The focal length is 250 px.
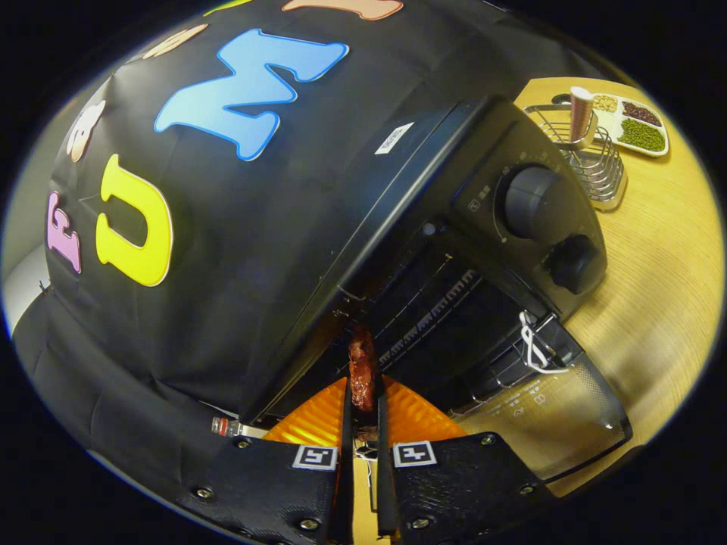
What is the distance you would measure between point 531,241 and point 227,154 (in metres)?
0.46

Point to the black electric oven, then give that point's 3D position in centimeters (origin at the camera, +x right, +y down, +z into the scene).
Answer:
(448, 227), at (3.1, -1.8, 8.3)

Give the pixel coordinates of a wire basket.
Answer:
[588, 155]

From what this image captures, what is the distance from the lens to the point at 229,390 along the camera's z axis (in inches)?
24.99

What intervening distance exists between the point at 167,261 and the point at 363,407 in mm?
518

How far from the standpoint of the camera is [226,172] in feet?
1.14

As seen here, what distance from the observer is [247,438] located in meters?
0.06

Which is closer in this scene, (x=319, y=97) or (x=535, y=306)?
(x=535, y=306)

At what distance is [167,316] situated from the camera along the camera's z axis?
18.85 inches

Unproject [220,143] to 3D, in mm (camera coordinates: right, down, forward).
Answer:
(-252, -263, 319)

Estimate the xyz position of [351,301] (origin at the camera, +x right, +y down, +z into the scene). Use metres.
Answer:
(-0.005, 0.012, 0.089)

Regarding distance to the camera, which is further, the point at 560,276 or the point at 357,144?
the point at 357,144

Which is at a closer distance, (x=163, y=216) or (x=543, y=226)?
(x=543, y=226)

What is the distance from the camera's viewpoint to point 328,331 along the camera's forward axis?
98 mm

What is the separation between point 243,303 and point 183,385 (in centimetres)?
53.0

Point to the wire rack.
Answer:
[519, 360]

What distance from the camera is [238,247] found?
41.8 centimetres

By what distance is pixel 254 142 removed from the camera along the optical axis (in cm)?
33.8

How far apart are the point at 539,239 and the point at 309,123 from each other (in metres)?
0.41

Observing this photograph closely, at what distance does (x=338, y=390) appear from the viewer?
112mm
